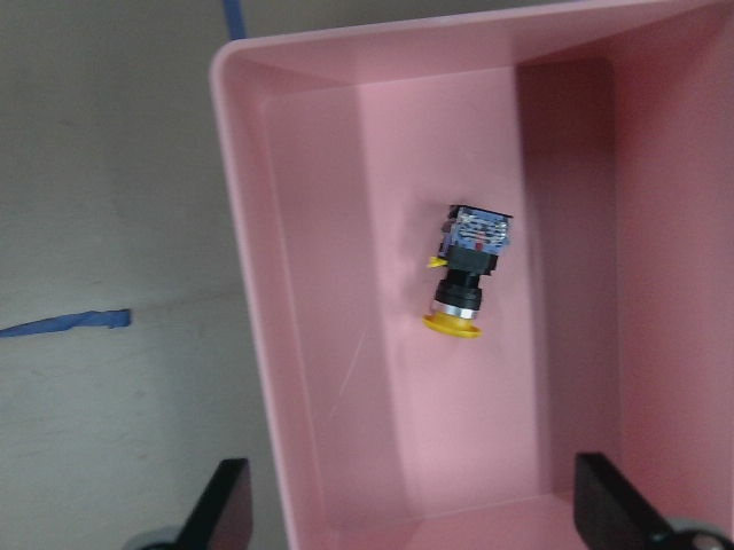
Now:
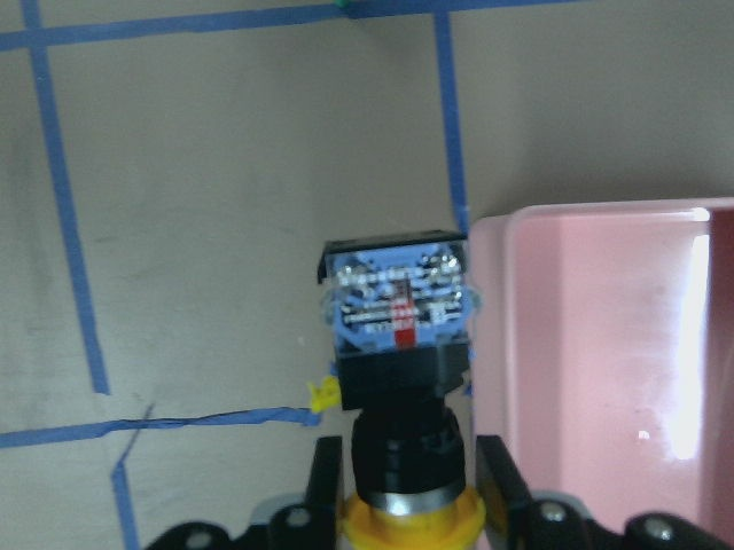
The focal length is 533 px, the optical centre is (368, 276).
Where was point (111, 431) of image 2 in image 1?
out of view
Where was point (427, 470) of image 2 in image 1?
moved
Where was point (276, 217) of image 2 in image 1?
[47, 109]
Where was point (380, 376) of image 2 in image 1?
moved
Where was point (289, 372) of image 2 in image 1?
[88, 274]
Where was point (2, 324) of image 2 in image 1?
out of view
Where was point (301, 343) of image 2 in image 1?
[95, 242]
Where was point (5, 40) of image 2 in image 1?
out of view
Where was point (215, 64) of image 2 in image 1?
out of view
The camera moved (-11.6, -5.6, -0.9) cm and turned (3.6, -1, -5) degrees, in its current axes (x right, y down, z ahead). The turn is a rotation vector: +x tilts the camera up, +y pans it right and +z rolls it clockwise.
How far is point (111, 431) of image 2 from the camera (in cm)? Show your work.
Same point in image 1: out of view, so can't triangulate
Depth by eye ~ 33.8 cm
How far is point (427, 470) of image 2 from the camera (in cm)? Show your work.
Same point in image 1: it moved, so can't triangulate
Depth by eye ~ 13.0 cm
